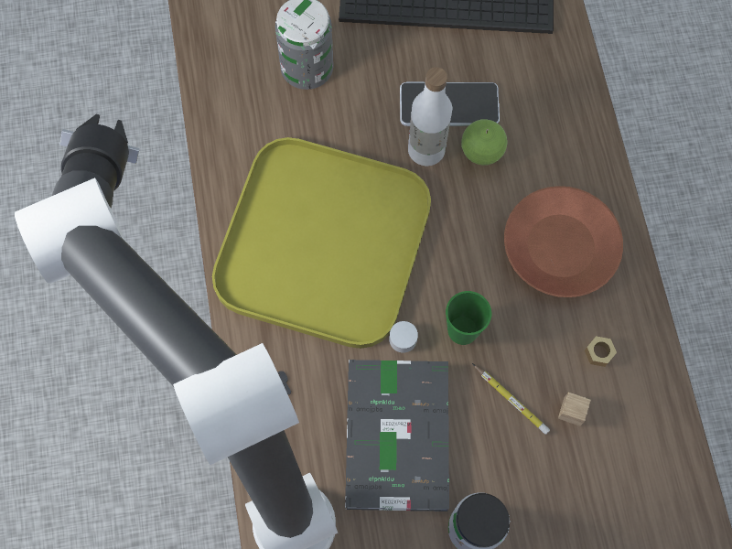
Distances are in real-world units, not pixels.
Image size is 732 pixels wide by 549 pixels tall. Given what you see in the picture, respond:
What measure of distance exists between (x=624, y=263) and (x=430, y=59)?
46.5 centimetres

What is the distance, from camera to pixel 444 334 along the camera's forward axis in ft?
5.332

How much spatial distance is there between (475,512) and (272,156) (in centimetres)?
65.2

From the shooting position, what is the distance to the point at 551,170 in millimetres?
1716

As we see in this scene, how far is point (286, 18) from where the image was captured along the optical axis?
1.636 metres

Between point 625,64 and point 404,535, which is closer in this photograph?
point 404,535

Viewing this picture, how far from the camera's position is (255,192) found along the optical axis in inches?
66.79

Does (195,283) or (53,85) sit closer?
(195,283)

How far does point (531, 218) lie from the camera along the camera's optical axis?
167.9cm

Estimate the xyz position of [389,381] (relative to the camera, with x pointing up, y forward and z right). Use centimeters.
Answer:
(-15.6, 157.4, 3.4)

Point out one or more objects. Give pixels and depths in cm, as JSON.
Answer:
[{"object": "jar", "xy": [305, 43], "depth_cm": 162.8}, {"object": "block", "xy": [574, 409], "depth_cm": 155.2}]

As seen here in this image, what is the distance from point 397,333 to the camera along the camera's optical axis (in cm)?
159.9

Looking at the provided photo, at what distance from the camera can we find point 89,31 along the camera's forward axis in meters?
2.833

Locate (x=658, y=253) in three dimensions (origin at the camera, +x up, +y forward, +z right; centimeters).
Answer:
(5.1, 263.8, 71.8)

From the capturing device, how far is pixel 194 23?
1801mm

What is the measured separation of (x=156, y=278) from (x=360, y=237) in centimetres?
57.9

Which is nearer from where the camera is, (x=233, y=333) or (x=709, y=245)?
(x=233, y=333)

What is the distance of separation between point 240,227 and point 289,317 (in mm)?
167
